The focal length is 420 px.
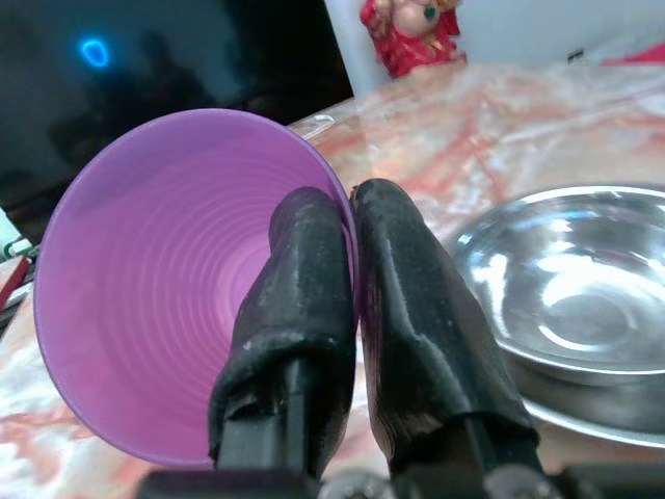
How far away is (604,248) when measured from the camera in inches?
10.05

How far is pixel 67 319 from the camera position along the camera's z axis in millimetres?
96

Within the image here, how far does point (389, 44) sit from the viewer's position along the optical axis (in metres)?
1.250

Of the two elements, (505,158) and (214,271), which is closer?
(214,271)

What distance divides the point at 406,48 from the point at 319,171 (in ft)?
4.189

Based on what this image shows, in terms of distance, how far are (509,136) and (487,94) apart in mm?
199

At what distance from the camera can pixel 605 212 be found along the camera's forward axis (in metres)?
0.259

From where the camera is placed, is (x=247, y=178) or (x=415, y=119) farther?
(x=415, y=119)

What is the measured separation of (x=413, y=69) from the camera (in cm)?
125.0

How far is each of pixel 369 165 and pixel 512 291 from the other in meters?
0.339

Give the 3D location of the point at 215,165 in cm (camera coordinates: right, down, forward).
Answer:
(-3.2, -2.2, 11.8)

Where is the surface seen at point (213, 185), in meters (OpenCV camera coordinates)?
(-0.035, -0.017, 0.126)

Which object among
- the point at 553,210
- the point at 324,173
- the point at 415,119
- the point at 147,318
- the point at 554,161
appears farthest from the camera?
the point at 415,119

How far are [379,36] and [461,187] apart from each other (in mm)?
999

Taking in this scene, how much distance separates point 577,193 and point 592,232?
2.6 centimetres

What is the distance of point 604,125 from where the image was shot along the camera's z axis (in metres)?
0.440

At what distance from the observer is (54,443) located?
0.299 m

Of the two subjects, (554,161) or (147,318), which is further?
(554,161)

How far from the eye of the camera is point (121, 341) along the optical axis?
0.355ft

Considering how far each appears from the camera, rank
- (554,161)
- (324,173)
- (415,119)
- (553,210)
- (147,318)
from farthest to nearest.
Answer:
(415,119) → (554,161) → (553,210) → (147,318) → (324,173)

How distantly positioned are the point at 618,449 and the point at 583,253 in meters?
0.122

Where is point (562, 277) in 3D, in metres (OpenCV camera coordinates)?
(0.142, 0.021, 0.253)

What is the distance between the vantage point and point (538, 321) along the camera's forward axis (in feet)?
0.767
